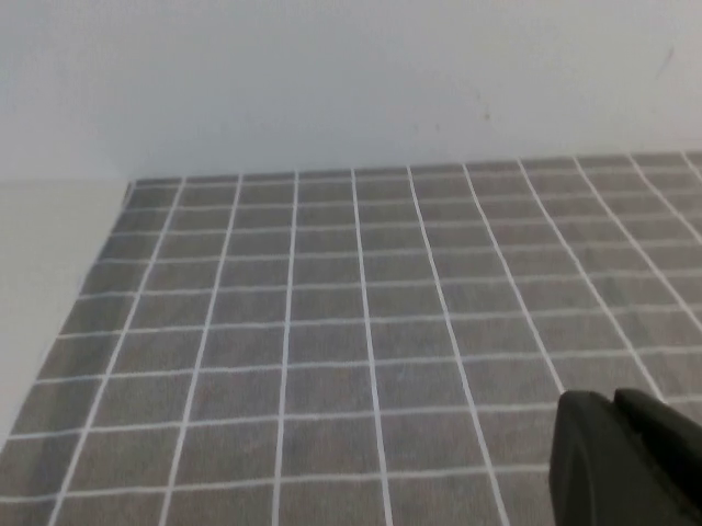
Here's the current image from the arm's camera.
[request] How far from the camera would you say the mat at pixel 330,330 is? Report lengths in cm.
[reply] I'd say 42.1 centimeters.
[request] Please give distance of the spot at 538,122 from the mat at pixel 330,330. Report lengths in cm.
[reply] It comes to 33.2 centimeters.
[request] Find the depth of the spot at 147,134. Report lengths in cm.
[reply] The camera is 58.8 centimeters from the spot at 147,134.
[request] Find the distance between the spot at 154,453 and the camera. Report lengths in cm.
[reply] Estimated at 33.7 centimeters.
